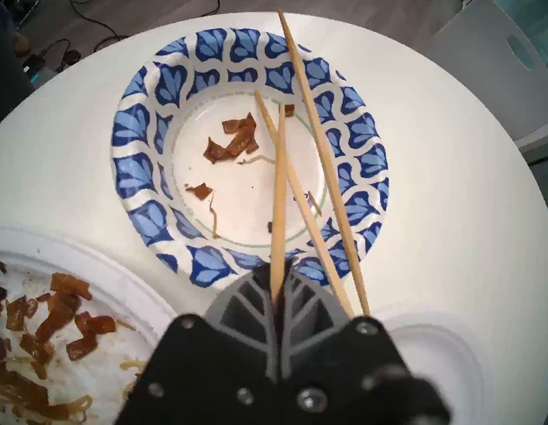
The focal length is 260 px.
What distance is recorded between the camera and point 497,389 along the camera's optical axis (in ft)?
0.78

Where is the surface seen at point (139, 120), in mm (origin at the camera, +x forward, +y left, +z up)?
(127, 71, 48)

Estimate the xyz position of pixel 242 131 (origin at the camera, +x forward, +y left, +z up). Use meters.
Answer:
(0.195, 0.024, 0.063)

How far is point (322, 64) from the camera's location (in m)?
0.18

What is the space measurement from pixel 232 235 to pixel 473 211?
286mm

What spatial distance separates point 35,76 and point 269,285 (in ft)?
2.55

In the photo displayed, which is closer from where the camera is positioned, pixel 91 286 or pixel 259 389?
pixel 259 389

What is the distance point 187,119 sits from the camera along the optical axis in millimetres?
179

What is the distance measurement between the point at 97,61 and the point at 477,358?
1.384ft

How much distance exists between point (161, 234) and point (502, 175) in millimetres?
443

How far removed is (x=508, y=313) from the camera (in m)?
0.27

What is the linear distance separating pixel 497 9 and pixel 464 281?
29.60 inches

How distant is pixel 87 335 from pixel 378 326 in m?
0.15

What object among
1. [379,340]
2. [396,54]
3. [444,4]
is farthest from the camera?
[444,4]

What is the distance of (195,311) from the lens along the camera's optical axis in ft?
0.52

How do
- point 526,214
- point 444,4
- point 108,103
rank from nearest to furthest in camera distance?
point 108,103
point 526,214
point 444,4

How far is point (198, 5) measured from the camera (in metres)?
1.12

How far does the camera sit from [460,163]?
0.29 m

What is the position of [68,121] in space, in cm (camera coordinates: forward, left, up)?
(15.4, 14.1, 6.2)

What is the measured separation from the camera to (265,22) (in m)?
0.23

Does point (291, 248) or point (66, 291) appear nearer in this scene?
point (66, 291)

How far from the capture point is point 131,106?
0.12 m
